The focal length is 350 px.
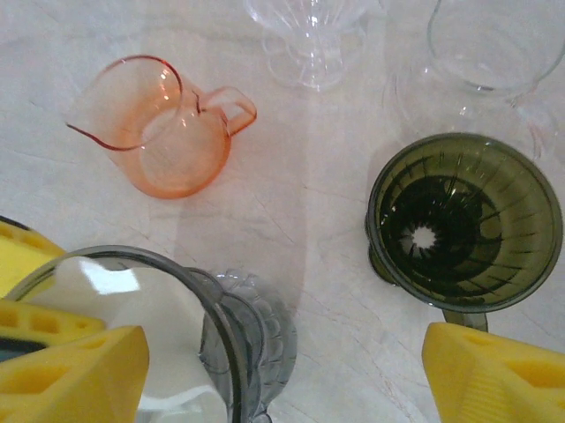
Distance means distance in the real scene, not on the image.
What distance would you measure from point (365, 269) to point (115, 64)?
244mm

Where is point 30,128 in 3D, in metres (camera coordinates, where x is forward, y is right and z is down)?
(0.353, -0.255, -0.087)

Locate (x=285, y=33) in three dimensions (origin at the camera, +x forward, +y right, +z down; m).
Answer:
(0.334, 0.007, -0.175)

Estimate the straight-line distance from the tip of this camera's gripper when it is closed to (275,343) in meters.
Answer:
0.158

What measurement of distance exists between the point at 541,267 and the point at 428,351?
0.472ft

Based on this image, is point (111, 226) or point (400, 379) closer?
point (400, 379)

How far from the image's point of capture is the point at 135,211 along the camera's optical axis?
1.041 feet

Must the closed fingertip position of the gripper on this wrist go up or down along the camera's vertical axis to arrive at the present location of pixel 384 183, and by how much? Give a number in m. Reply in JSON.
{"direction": "up", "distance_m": 0.053}

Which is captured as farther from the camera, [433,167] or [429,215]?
[429,215]

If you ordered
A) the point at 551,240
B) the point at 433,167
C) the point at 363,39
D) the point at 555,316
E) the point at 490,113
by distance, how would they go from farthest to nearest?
the point at 363,39 > the point at 490,113 > the point at 555,316 > the point at 433,167 > the point at 551,240

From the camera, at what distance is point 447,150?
0.216 m

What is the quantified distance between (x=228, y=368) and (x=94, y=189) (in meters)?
0.275

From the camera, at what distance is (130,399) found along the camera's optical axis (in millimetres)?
85

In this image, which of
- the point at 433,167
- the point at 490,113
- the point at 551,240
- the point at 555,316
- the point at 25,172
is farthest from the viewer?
the point at 25,172

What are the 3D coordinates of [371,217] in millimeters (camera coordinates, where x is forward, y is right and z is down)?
(205, 55, 3)

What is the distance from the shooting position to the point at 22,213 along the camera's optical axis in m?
0.333

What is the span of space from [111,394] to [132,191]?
0.895 ft

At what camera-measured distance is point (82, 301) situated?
0.411 feet

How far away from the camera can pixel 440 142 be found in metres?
0.211

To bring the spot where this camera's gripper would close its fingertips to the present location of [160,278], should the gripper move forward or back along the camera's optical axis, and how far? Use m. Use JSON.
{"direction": "forward", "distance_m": 0.029}

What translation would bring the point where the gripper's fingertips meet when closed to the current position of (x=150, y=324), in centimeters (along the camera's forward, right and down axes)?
(2.6, -4.6, 0.4)

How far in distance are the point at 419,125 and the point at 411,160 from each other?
9.9cm

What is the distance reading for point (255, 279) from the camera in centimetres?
29.0

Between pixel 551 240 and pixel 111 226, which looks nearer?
pixel 551 240

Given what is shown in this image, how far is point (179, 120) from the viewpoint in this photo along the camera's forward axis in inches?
9.73

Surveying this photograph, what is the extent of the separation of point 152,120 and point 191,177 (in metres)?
0.077

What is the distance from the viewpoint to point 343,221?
0.290 meters
